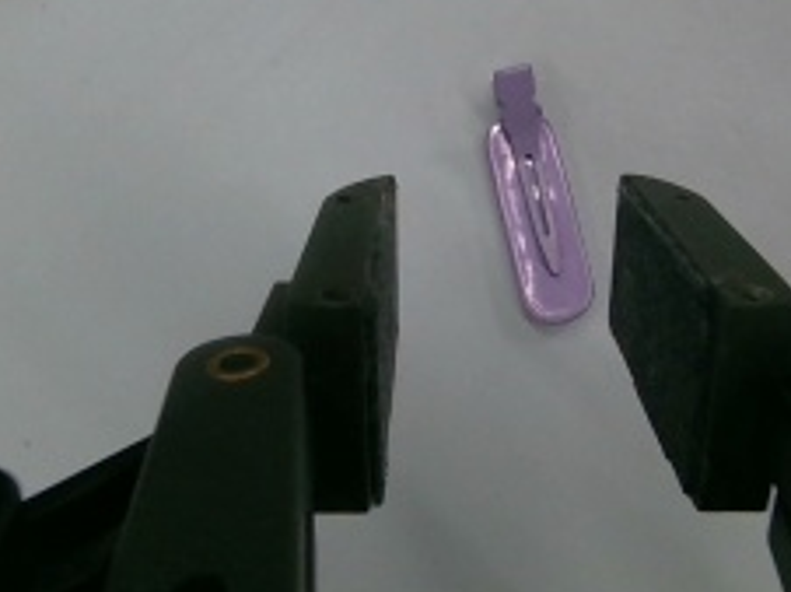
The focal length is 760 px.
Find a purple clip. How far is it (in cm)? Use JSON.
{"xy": [537, 211], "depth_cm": 15.8}
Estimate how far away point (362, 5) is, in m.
0.178
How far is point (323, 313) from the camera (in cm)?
7.3
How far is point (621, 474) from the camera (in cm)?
14.9
